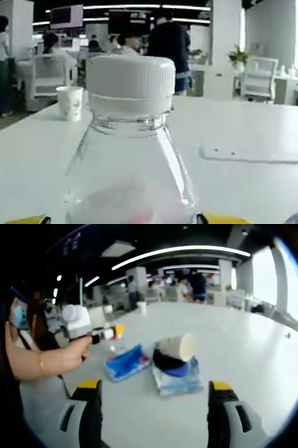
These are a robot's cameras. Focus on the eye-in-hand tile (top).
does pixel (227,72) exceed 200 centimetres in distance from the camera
yep
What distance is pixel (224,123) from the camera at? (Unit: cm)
I'd estimate 63.1 centimetres.
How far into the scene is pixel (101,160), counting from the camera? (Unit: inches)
About 3.2 inches.
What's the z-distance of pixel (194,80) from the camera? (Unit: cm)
Looks like 325.4 centimetres.
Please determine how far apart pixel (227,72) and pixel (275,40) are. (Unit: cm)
Somewhere around 236.2 centimetres.
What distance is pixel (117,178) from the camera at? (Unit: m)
Around 0.079 metres.
